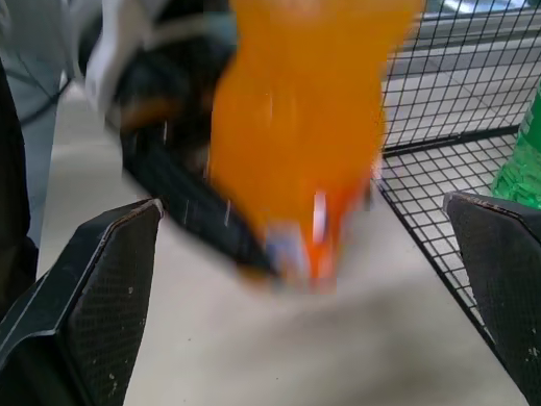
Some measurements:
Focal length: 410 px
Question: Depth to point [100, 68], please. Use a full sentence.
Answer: Point [100, 68] has a depth from the camera of 0.137 meters.

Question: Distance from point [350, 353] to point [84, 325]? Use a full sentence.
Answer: Taking depth into account, point [84, 325] and point [350, 353] are 0.171 meters apart.

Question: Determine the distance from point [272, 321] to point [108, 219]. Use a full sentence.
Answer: A straight line from point [272, 321] to point [108, 219] would be 0.154 meters long.

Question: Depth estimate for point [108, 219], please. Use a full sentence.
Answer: Point [108, 219] lies at roughly 0.080 meters from the camera.

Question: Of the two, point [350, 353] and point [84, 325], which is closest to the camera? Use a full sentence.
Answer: Depth-wise, of point [350, 353] and point [84, 325], the nearer is point [84, 325].

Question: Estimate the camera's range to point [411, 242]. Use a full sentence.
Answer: In camera coordinates, point [411, 242] has a depth of 0.266 meters.

